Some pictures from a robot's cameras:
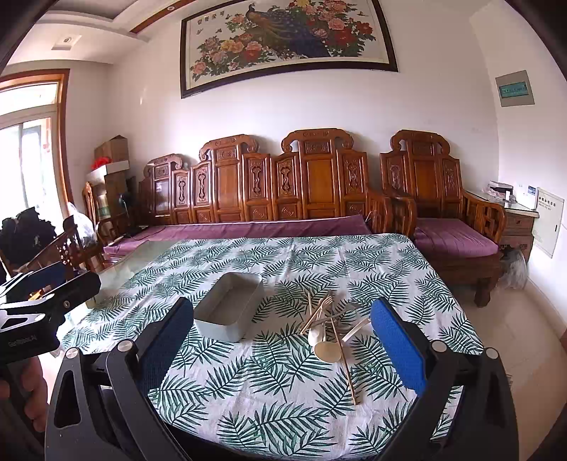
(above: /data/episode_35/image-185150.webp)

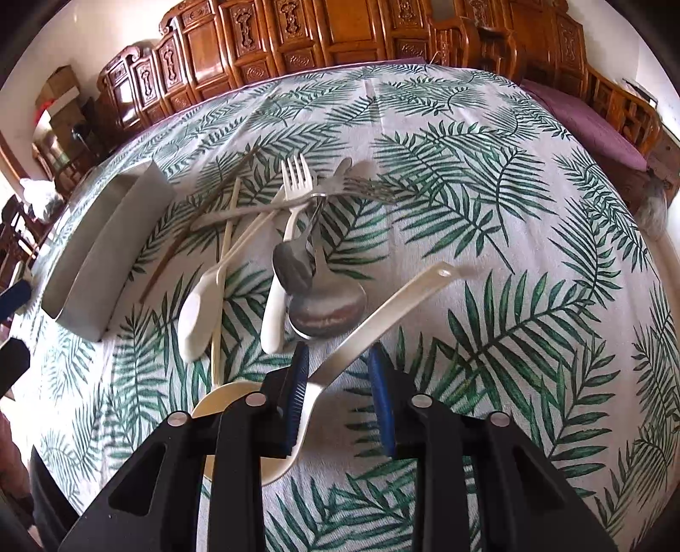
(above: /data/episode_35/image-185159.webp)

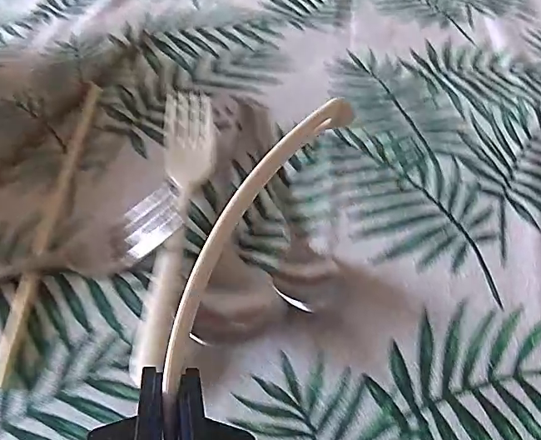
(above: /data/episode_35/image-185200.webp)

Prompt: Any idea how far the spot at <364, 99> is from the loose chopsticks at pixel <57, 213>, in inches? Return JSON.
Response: {"result_in": 7.2}

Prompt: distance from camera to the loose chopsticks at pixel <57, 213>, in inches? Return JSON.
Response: {"result_in": 9.4}

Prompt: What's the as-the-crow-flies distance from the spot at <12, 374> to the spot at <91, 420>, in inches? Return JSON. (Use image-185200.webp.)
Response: {"result_in": 1.7}

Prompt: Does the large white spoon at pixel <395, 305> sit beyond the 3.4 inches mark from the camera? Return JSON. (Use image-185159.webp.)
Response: {"result": true}

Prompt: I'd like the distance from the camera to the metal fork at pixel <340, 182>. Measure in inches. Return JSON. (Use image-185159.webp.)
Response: {"result_in": 7.9}

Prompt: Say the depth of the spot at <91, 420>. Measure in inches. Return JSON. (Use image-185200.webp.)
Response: {"result_in": 6.9}

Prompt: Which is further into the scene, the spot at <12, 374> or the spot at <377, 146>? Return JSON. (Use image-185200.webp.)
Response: {"result": "spot at <377, 146>"}

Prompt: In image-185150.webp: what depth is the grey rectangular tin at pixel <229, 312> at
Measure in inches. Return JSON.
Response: {"result_in": 20.7}

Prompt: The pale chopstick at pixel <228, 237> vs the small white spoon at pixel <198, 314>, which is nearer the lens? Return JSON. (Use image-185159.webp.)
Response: {"result": "small white spoon"}

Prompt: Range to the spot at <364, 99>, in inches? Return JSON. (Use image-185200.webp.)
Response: {"result_in": 11.4}

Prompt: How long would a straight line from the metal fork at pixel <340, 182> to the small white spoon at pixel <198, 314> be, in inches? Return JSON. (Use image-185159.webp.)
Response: {"result_in": 5.7}

